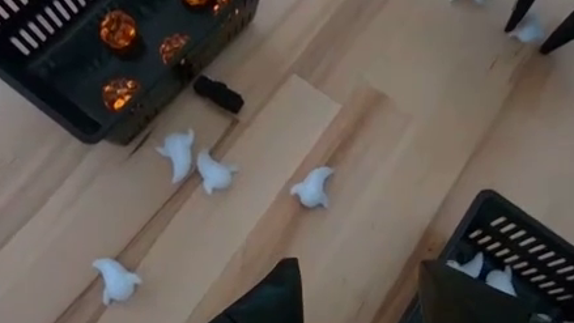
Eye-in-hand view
Q1. Camera distance of the black basket at column 21, row 18 in metres? Answer in JSON.
A1. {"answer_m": 0.251}

Q2. What's the actual width across the orange rounded decoration at column 117, row 29 in metres? Answer in JSON.
A2. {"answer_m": 0.022}

